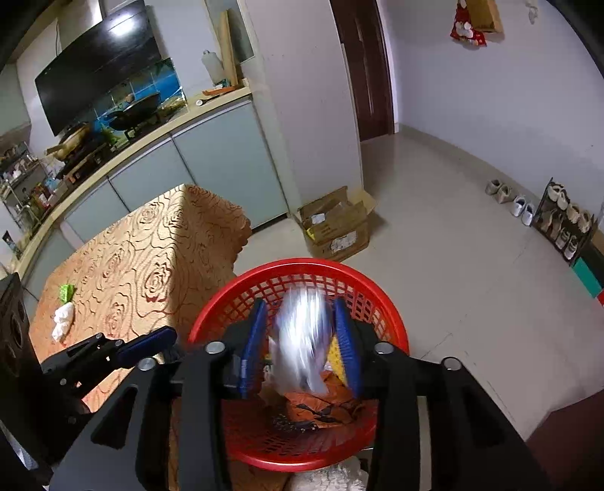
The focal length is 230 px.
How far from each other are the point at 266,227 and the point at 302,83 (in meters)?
0.855

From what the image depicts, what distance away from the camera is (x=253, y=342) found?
0.267ft

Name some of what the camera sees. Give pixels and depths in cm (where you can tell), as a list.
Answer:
- green scrap (66, 293)
- crumpled white tissue (62, 321)
- floor (453, 234): 100.2 cm
- white wad (302, 336): 10.2 cm
- desk (151, 272): 28.1 cm
- red basket (302, 264): 23.9 cm

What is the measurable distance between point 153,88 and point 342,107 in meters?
1.158

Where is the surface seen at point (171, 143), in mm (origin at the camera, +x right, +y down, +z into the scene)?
(-548, -445, 805)

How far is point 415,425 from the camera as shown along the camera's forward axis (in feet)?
0.135

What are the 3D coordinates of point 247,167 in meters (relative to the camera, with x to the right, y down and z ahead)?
(-0.252, -0.381, 1.036)

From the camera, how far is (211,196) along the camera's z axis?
52.3 cm

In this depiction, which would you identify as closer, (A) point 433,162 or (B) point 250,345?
(B) point 250,345

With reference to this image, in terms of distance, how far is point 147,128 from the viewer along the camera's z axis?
2.841ft

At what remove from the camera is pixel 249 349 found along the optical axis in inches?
3.03

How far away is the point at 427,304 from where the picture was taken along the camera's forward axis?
0.818 meters

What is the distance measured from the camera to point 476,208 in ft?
3.507

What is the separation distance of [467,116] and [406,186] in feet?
2.617

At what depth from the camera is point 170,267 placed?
278mm

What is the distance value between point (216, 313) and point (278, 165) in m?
0.930

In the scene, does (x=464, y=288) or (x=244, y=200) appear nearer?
(x=464, y=288)
